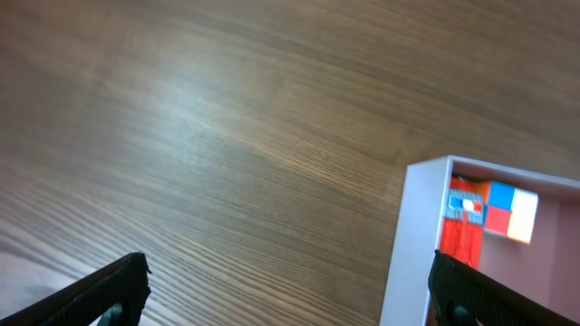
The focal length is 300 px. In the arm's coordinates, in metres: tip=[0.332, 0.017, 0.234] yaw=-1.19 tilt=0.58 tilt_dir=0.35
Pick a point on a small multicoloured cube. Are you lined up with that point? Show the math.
Small multicoloured cube: at (510, 202)
Spot straight below the gripper: (284, 220)
Error right in the picture: about 0.229 m
Error up in the picture: about 0.021 m
Picture right, in the arm's axes = (cos(yaw), sin(yaw)) = (cos(-1.19), sin(-1.19)) = (0.372, -0.928)
Picture up, in the arm's axes = (-sin(yaw), cos(yaw)) = (0.928, 0.372)
Move = error right * picture right + error up * picture up = 0.229 * (0.372, -0.928) + 0.021 * (0.928, 0.372) = (0.105, -0.205) m
New position = tip + move = (0.332, 0.017) + (0.105, -0.205) = (0.437, -0.188) m
Length of the move = sqrt(0.105^2 + (-0.205)^2) = 0.230 m
Lined up (within 0.02 m)? 0.230 >= 0.02, so no
